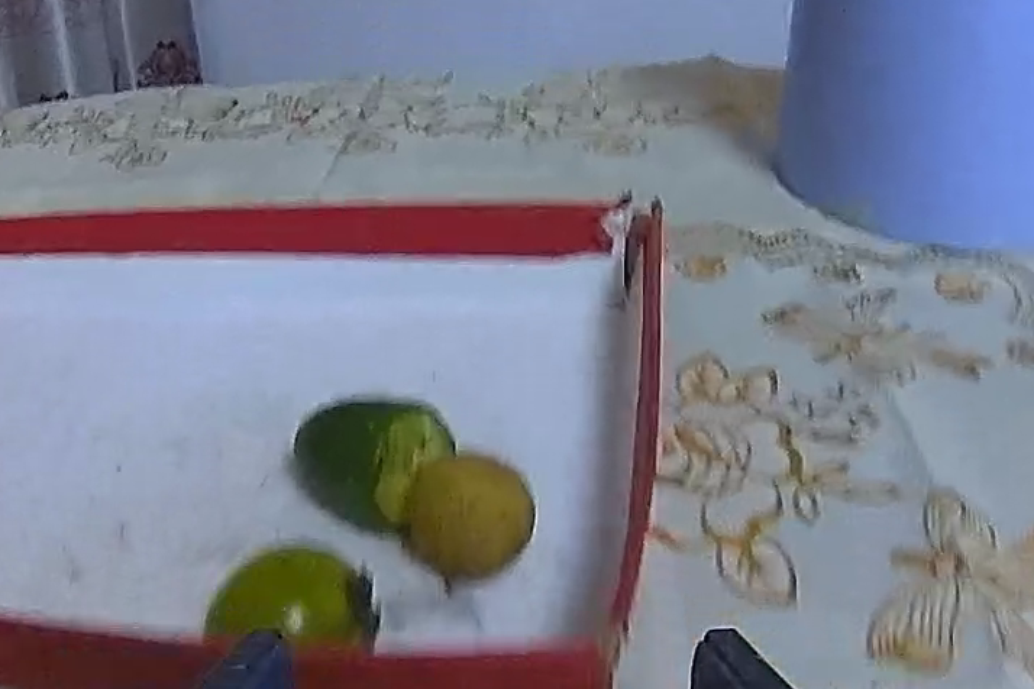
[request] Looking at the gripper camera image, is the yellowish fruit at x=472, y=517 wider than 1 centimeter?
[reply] Yes
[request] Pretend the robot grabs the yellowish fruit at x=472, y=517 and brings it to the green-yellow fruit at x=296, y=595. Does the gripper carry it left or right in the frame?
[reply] Left
